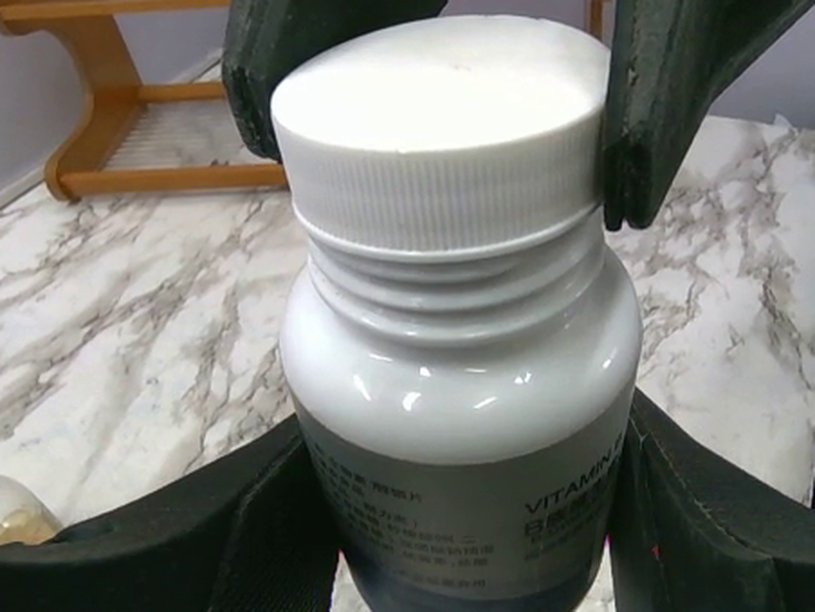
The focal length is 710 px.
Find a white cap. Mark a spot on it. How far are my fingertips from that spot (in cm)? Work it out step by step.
Where the fingertips would meet: at (478, 401), depth ≈ 14.9 cm
White cap: at (440, 136), depth ≈ 6.7 cm
Ahead = object depth - fingertip depth = 6.7 - 14.9 = -8.2 cm
Right of the fingertips ≈ 0.0 cm
Down from the fingertips ≈ -3.5 cm
Distance = sqrt(ahead^2 + right^2 + down^2) = sqrt((-8.2)^2 + 0.0^2 + (-3.5)^2) = 8.9 cm
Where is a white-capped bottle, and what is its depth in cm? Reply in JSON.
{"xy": [464, 329], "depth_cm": 7.9}
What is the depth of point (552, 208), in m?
0.072
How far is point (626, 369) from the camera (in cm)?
9.2
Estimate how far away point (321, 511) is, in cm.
11.5
